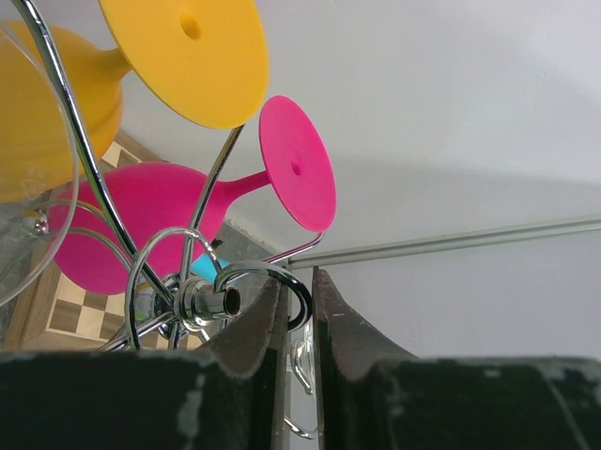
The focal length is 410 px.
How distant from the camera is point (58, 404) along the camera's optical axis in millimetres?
31

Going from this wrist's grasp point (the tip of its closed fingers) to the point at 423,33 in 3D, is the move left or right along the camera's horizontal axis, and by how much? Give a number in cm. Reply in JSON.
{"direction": "right", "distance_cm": 12.3}

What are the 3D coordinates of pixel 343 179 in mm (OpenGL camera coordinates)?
(72, 76, -680)

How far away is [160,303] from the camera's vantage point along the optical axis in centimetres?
15.1

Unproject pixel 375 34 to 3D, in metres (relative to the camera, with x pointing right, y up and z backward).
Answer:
(0.075, 0.192, -0.407)

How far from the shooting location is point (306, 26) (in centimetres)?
39.6

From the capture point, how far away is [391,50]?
0.426m

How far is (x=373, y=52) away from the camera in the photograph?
0.429m

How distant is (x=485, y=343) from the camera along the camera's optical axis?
2.757ft

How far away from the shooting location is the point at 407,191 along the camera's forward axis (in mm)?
722

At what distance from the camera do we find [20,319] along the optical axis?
39.2cm

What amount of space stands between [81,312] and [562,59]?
0.595 m

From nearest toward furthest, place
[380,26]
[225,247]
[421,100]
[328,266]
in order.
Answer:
[380,26], [421,100], [225,247], [328,266]

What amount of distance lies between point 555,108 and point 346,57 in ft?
0.956

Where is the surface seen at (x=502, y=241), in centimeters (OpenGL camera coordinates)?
(44.8, -3.6, -88.9)

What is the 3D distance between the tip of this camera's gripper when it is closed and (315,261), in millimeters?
901

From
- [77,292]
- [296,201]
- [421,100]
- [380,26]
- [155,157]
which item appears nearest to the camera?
[296,201]

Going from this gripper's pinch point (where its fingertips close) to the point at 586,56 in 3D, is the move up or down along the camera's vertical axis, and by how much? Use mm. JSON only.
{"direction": "up", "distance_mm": 204}

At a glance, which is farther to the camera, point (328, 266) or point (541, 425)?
point (328, 266)

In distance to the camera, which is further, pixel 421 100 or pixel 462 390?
pixel 421 100

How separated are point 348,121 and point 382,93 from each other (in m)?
0.065

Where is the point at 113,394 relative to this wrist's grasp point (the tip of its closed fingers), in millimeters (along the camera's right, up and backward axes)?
(-15, 6, 118)

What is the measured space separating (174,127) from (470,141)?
16.28 inches

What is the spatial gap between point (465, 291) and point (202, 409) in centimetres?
94.7

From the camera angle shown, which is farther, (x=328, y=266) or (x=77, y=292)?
(x=328, y=266)

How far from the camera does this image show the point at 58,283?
421mm

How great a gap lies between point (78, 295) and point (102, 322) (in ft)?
0.147
